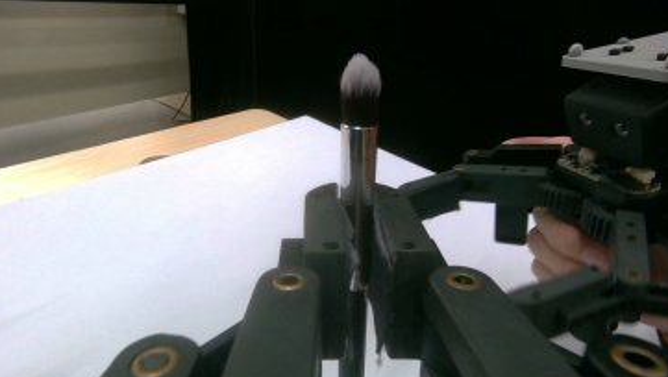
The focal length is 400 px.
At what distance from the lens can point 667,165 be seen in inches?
7.06

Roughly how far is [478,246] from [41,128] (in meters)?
1.667

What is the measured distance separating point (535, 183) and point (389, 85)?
37.44 inches

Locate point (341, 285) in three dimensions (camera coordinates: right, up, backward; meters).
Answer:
(0.001, -0.019, -0.078)

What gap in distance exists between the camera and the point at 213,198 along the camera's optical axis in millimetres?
400

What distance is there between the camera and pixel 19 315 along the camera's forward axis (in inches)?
9.66

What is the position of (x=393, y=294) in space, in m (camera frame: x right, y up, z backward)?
(0.011, -0.021, -0.078)

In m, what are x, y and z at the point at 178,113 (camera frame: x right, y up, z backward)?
(-0.784, 0.378, -1.988)

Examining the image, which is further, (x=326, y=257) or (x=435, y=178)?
(x=435, y=178)

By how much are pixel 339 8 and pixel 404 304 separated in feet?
3.926

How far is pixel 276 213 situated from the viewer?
15.74 inches

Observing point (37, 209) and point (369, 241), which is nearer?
point (369, 241)

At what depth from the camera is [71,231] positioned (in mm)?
319

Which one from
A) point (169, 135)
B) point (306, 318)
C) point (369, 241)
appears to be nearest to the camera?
point (306, 318)

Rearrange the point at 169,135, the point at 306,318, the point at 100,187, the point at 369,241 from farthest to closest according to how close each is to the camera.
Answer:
the point at 169,135 > the point at 100,187 > the point at 369,241 > the point at 306,318

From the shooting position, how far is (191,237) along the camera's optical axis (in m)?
0.342

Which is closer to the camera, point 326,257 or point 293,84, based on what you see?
point 326,257

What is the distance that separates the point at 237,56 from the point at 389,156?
1.019 metres

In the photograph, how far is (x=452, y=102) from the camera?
3.346 feet

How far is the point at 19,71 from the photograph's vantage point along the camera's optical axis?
1.224 meters

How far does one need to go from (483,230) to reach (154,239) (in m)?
0.332

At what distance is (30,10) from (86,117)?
516 mm

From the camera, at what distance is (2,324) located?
238mm
